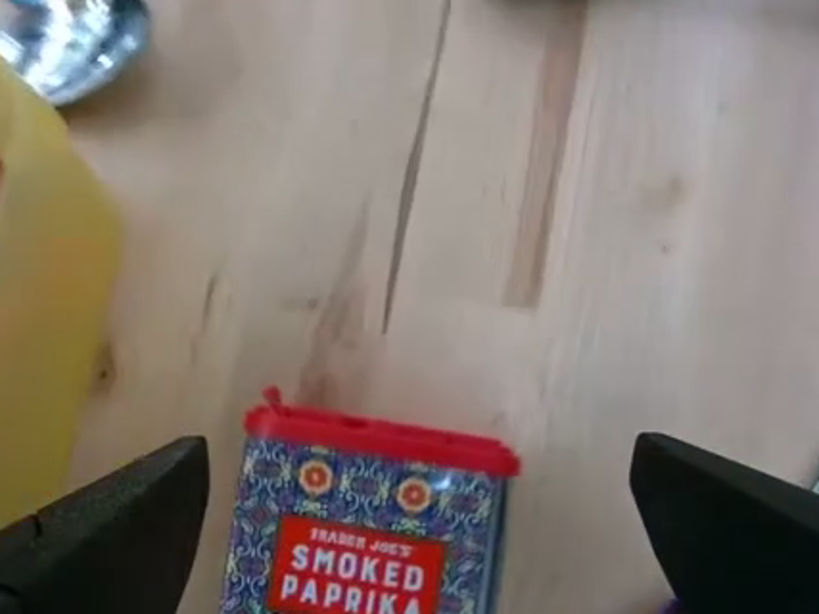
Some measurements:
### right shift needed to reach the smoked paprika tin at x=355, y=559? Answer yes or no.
No

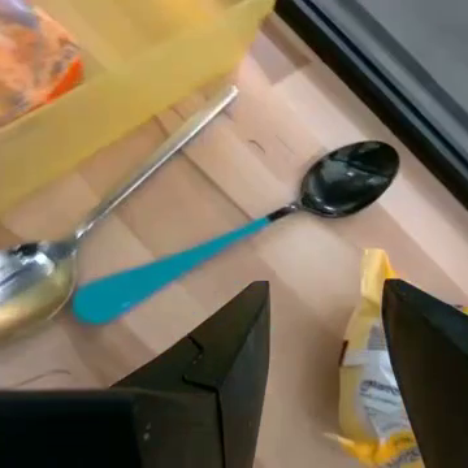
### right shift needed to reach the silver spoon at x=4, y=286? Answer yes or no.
No

